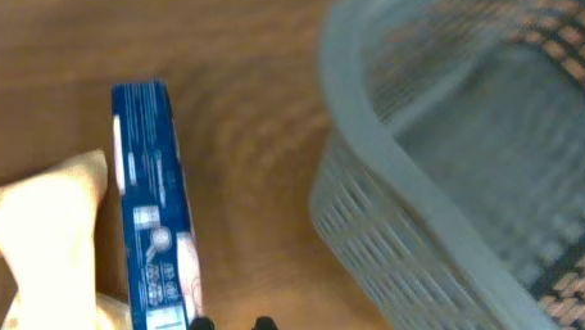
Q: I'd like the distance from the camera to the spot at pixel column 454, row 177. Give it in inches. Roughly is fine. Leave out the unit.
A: 19
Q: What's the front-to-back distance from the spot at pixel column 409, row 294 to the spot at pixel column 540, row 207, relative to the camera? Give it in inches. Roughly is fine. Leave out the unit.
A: 8
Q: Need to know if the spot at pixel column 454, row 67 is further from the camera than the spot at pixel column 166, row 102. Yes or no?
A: yes
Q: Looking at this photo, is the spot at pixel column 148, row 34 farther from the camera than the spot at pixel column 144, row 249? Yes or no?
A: yes
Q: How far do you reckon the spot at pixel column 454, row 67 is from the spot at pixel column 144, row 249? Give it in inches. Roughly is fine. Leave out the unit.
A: 16
